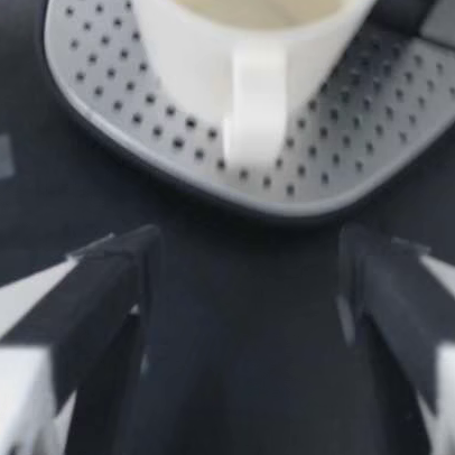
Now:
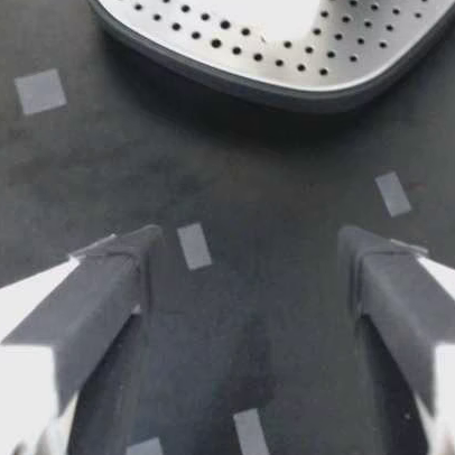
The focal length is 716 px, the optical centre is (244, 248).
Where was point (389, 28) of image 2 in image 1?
[369, 148]
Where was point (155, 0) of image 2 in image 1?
[117, 87]
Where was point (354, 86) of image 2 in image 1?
[321, 208]
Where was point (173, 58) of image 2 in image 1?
[129, 154]
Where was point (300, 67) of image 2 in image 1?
[267, 183]
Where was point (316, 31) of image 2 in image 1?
[289, 143]
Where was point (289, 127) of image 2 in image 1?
[252, 230]
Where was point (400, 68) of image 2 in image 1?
[375, 193]
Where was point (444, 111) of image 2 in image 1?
[420, 232]
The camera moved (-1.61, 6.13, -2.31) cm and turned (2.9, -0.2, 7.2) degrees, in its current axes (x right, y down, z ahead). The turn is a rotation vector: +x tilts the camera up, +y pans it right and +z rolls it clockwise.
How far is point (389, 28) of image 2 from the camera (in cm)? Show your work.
Same point in image 1: (369, 148)
Lens distortion: small
Corrected for the turn = (369, 148) rotated by (-2.9, 0.2, -7.2) degrees = (360, 170)
Parallax in y = 170 − 28 = 142 px
Pixels from centre = 170 − 248 = -78 px
Depth = (focal length × move down − pixels from centre × move ahead) ÷ parallax = (716 × 6.13 − (-78) × (-2.31)) ÷ 142 = (4389.08 − 180.18) ÷ 142 = 4208.9 ÷ 142 = 29.6 cm
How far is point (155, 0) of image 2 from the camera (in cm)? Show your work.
Same point in image 1: (117, 87)
Lens distortion: small
Corrected for the turn = (117, 87) rotated by (-2.9, 0.2, -7.2) degrees = (104, 141)
Parallax in y = 141 − 0 = 141 px
Pixels from centre = 141 − 248 = -107 px
Depth = (focal length × move down − pixels from centre × move ahead) ÷ parallax = (716 × 6.13 − (-107) × (-2.31)) ÷ 141 = (4389.08 − 247.17) ÷ 141 = 4141.91 ÷ 141 = 29.4 cm
